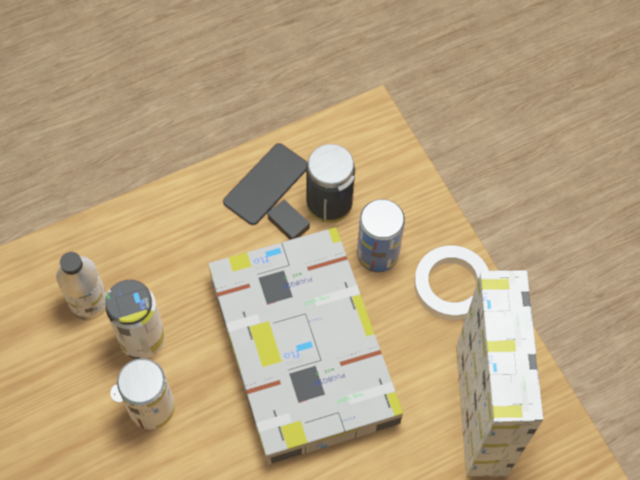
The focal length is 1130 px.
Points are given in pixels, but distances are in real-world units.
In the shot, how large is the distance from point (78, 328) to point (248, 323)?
261 millimetres

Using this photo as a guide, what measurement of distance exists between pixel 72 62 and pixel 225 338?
1.32m

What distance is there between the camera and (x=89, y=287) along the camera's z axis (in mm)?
1595

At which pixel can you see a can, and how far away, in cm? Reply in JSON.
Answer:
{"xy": [146, 393], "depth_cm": 151.0}

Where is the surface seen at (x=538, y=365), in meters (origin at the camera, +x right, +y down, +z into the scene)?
(0.321, 0.184, 1.660)

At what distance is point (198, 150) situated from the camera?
2.66 m

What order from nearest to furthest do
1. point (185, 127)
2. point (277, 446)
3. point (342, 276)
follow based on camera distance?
point (277, 446) < point (342, 276) < point (185, 127)

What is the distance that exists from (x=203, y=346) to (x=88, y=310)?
0.18 meters

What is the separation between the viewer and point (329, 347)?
1.61 meters

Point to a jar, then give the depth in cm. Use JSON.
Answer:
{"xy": [330, 183], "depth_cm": 164.5}

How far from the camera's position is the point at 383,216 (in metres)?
1.63

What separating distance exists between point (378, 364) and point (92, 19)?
5.113 ft

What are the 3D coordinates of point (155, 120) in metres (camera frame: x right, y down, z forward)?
(-0.392, -0.285, 2.693)

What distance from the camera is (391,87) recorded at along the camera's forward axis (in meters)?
2.74

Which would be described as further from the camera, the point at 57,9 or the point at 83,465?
the point at 57,9

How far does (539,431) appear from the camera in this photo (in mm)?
1617

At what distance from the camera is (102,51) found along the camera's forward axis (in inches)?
109.35

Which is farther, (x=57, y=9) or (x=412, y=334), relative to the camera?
(x=57, y=9)

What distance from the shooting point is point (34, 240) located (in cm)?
174.1
